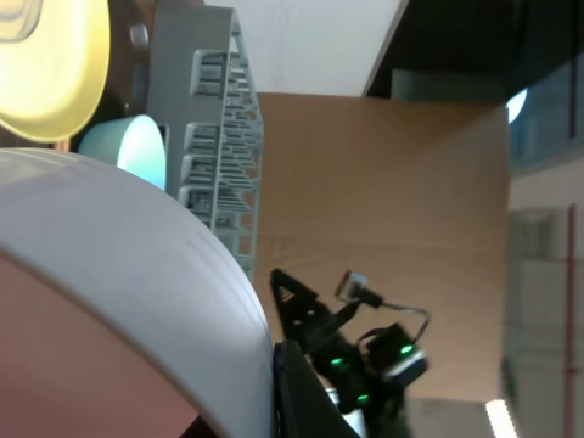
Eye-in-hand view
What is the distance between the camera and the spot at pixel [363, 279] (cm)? 54.1
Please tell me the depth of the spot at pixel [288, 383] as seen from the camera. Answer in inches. 2.7
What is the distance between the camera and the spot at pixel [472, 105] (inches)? 45.1
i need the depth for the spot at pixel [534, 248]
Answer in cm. 273.6
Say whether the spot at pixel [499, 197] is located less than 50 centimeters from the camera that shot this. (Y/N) N
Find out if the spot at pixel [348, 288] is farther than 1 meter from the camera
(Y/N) N
